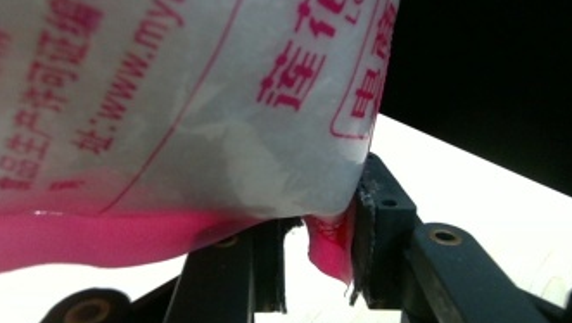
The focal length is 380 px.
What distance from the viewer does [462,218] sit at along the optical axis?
0.249 metres

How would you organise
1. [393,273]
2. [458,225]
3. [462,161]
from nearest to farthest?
[393,273] < [458,225] < [462,161]

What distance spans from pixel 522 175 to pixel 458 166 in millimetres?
57

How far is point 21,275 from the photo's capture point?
6.19 inches

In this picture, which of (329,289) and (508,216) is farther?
(508,216)

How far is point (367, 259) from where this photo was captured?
80 mm

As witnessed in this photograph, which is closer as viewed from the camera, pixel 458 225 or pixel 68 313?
pixel 68 313

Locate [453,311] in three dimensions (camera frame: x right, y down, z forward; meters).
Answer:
(0.025, 0.023, 0.057)

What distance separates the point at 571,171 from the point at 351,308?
9.29 inches

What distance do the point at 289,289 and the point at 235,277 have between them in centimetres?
12.2

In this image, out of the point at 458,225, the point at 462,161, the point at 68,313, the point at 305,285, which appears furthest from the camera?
the point at 462,161

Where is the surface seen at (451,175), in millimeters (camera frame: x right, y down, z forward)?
(129, 11, 295)

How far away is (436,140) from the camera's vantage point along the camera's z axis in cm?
34.2

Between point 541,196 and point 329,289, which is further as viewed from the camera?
point 541,196

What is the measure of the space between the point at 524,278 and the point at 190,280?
216 millimetres

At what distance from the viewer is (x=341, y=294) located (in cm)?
18.0

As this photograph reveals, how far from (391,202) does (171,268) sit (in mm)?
129

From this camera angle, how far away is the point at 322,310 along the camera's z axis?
0.171 m

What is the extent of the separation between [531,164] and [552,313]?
0.296m

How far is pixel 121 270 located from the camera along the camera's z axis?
0.556 ft

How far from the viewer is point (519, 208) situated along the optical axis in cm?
27.3

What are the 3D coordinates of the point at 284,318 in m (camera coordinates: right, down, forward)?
(-0.001, 0.068, 0.164)

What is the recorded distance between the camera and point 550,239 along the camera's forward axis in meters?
0.247
